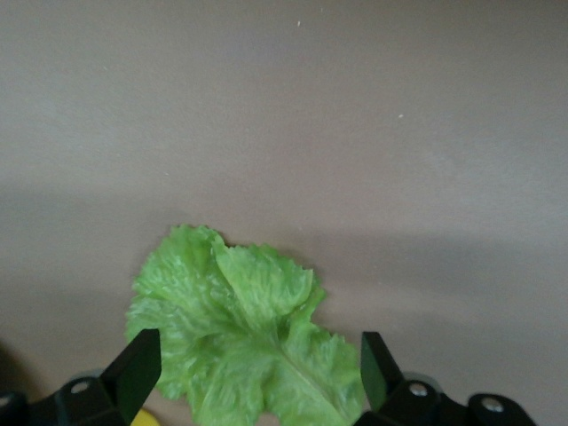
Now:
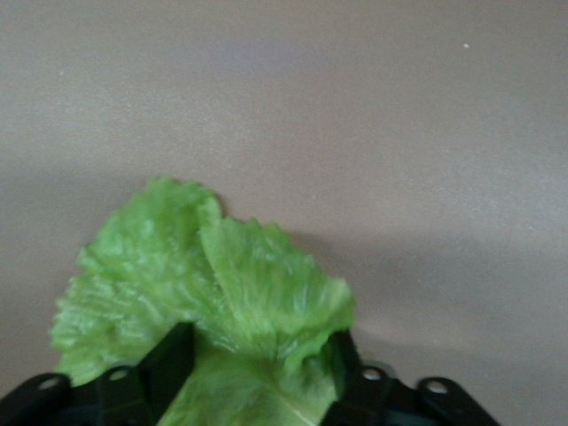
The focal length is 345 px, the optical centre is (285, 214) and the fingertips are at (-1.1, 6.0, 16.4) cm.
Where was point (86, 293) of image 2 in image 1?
[141, 309]
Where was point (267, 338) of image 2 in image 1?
[271, 323]
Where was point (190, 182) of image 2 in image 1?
[201, 225]
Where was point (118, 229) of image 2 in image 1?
[157, 264]
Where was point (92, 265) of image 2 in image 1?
[143, 290]
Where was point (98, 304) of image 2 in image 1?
[150, 316]
